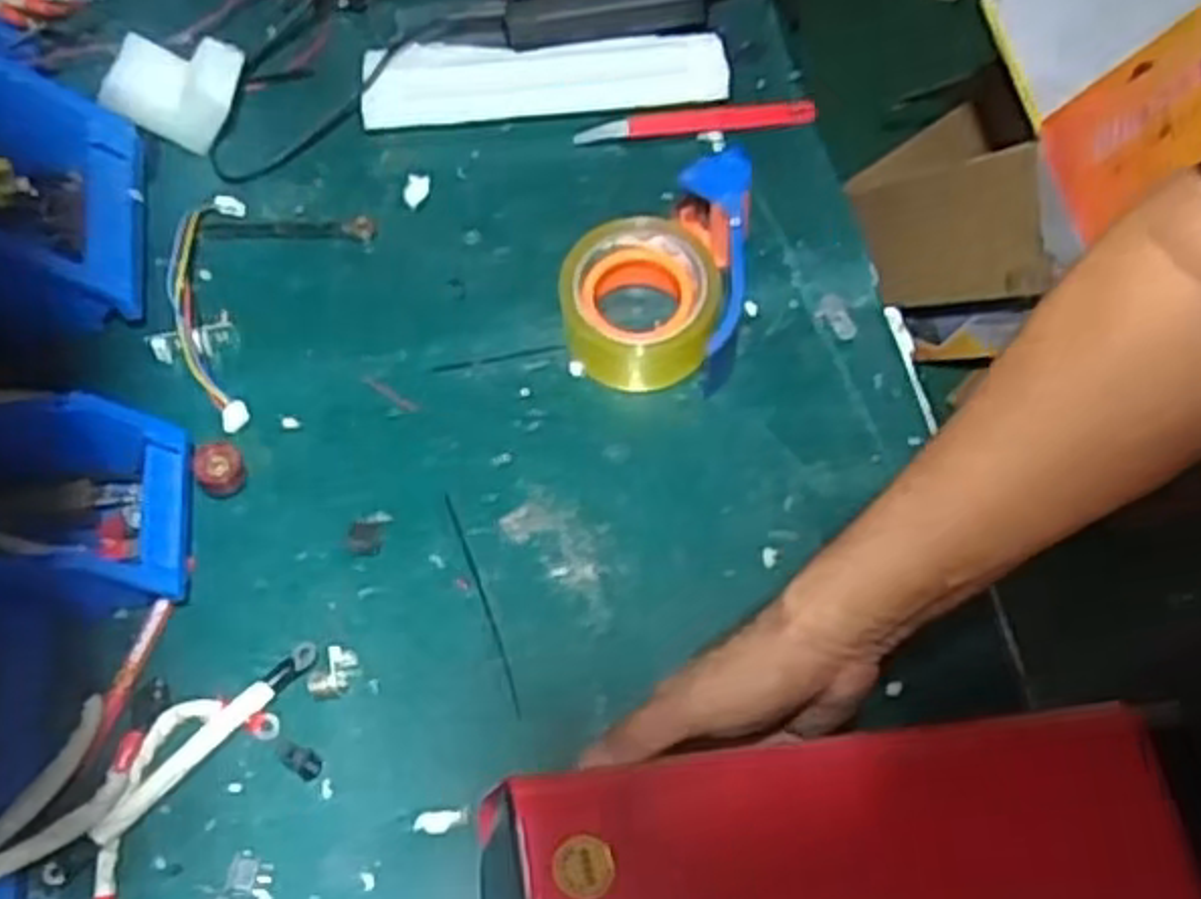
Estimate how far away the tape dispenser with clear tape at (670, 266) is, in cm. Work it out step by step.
Edge pixels: (696, 160), (696, 378)
Physical size ≈ 14.0 cm
Size in the image = 378 − 160 = 218 px
Focal length ≈ 1180 px
Distance from the camera = focal length × physical size / size in the image = 1180 × 14.0 / 218 = 75.8 cm
